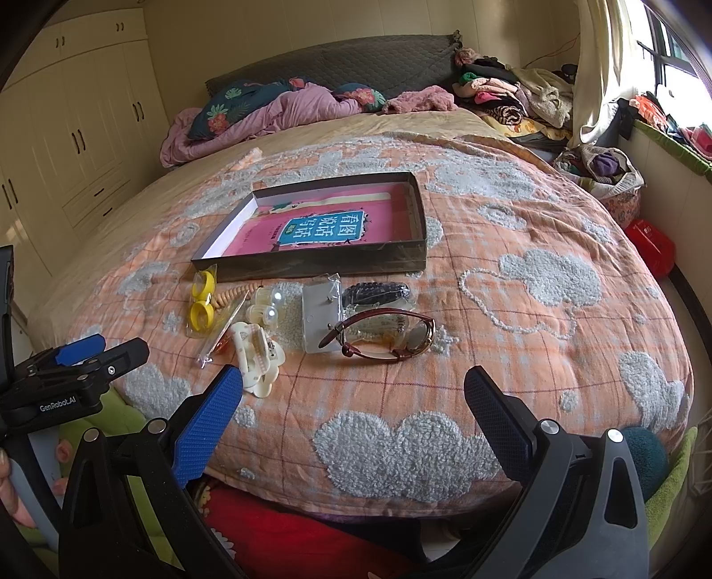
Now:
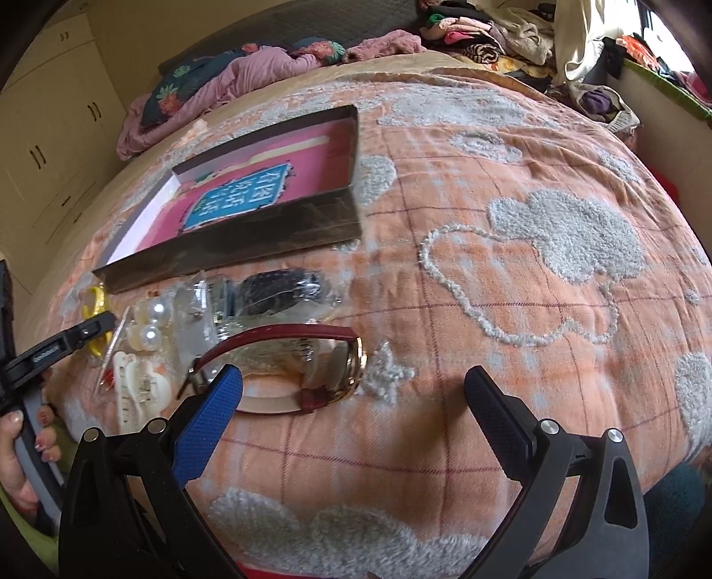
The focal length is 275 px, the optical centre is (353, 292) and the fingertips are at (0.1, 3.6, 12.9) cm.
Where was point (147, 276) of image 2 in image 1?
[247, 274]
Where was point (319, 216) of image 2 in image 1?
[404, 254]
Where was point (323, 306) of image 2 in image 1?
[408, 304]
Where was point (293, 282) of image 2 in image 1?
[394, 288]
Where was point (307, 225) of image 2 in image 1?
[394, 258]
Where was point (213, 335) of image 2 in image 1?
[341, 313]
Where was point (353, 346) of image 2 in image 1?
[429, 323]
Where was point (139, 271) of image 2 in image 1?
[238, 269]
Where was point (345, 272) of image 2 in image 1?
[414, 289]
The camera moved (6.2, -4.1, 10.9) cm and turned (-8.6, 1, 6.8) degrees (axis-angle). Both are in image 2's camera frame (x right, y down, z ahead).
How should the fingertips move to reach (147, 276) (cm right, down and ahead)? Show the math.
In image 1: (247, 274)
Lens distortion: too large to triangulate
Depth ≈ 20.7 cm
Right of the camera ≈ -19.7 cm
Down from the camera ≈ -1.5 cm
From the fingertips = (right, down, depth) − fingertips = (-19.7, -1.5, 20.7) − (0.1, 3.6, 12.9) = (-19.8, -5.1, 7.8) cm
Would closing now pinch that exact spot? no
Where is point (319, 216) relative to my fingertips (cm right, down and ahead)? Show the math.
In image 1: (404, 254)
Lens distortion: small
Without the rotation = (404, 254) rotated by (8.6, -1, -6.8) degrees = (393, 205)
Shift in x = 393 − 319 = 74 px
Pixels from centre = 393 − 353 = 40 px
Depth = (focal length × move right − pixels from centre × move ahead) ÷ shift = (275 × 6.2 − 40 × 10.9) ÷ 74 = (1705 − 436) ÷ 74 = 1269 ÷ 74 = 17.1 cm
Right of the camera ≈ -2.2 cm
Down from the camera ≈ -4.9 cm
From the fingertips = (right, down, depth) − fingertips = (-2.2, -4.9, 17.1) − (0.1, 3.6, 12.9) = (-2.3, -8.5, 4.2) cm
Would closing now pinch that exact spot? no
